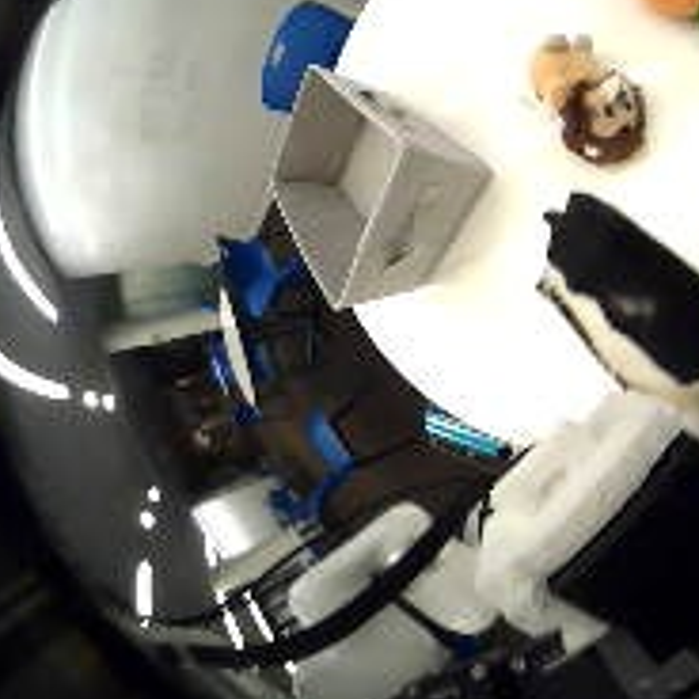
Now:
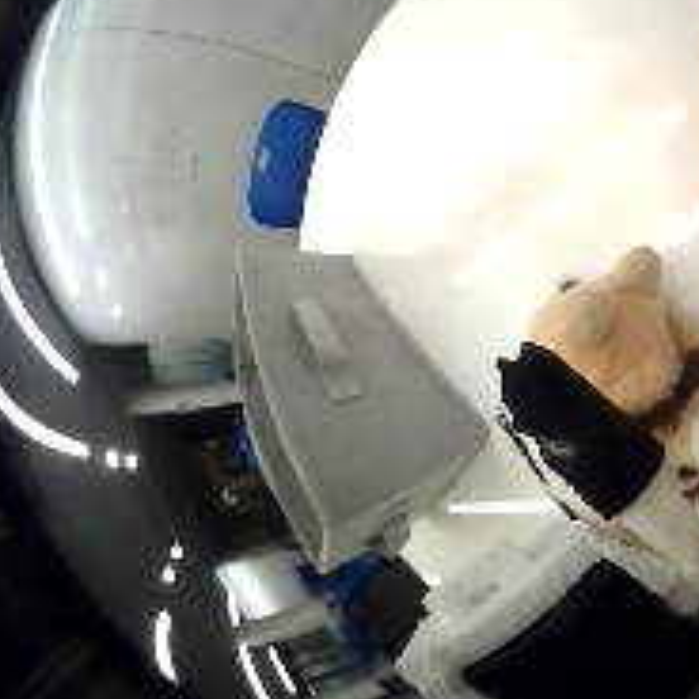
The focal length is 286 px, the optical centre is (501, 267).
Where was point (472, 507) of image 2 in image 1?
[466, 251]
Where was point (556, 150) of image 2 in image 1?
[541, 12]
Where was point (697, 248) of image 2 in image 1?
[608, 50]
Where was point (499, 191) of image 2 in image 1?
[506, 33]
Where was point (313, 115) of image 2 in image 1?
[329, 13]
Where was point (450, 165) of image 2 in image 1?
[474, 23]
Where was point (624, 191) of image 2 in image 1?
[574, 29]
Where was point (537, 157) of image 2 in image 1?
[530, 16]
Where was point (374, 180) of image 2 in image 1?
[409, 40]
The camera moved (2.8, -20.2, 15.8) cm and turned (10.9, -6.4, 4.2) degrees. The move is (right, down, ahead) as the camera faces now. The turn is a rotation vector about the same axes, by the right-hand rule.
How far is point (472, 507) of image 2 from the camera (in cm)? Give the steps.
In image 1: (466, 251)
Lens distortion: too large to triangulate
Estimated depth ≈ 25.1 cm
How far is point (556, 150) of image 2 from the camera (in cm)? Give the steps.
In image 1: (541, 12)
Lens distortion: too large to triangulate
Estimated depth ≈ 20.4 cm
